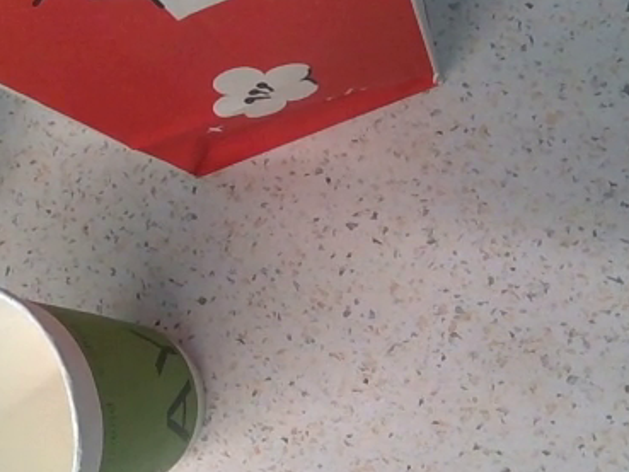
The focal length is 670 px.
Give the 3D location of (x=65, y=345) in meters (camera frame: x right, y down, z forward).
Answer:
(-0.069, 0.030, 0.180)

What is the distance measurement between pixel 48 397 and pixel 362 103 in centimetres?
17.8

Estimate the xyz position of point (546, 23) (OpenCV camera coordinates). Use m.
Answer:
(0.087, -0.080, 0.259)

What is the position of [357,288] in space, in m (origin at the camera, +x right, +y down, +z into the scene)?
(0.017, 0.021, 0.264)

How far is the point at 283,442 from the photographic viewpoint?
0.26 m

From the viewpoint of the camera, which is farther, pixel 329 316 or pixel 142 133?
pixel 329 316

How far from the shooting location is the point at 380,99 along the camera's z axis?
0.26 meters

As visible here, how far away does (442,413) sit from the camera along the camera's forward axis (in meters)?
0.25

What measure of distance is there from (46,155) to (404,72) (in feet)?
0.58

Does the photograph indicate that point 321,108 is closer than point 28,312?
No

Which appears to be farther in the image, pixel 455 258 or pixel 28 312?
pixel 455 258

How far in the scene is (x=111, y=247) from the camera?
297 mm

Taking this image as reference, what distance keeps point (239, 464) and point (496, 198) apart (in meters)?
0.15

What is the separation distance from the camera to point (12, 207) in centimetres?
31.5

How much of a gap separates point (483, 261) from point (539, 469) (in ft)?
0.25

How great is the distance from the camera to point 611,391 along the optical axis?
23.5cm

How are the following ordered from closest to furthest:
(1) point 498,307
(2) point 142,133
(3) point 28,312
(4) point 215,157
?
1. (3) point 28,312
2. (2) point 142,133
3. (1) point 498,307
4. (4) point 215,157

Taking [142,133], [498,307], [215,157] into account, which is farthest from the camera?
[215,157]

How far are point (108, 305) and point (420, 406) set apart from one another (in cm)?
14.3

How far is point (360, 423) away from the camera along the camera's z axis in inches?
10.10

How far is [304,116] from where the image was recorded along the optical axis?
256 millimetres

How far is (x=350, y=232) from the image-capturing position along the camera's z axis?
0.880 ft

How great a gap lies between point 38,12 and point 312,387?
0.17 metres
